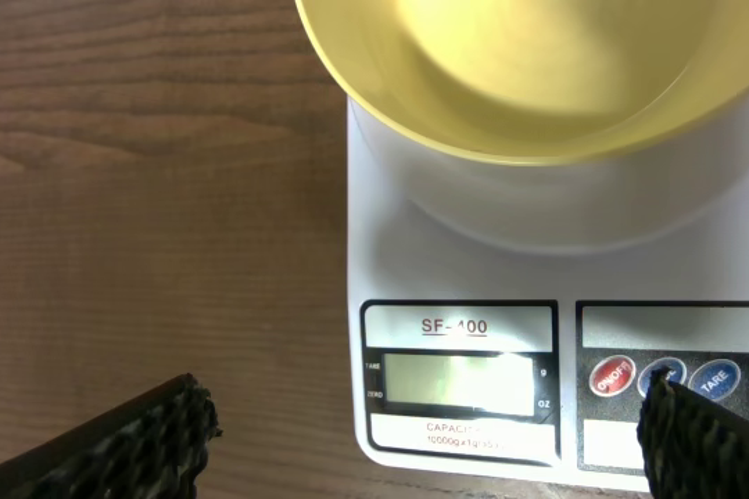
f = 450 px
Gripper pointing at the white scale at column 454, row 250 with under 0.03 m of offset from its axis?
yes

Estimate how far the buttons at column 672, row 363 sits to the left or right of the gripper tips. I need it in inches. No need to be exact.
My estimate is 3 in right.

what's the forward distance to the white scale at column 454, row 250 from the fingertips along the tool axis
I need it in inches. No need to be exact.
The white scale at column 454, row 250: 3 in.

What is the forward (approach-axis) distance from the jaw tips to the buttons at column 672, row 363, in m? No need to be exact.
Close to 0.04 m.

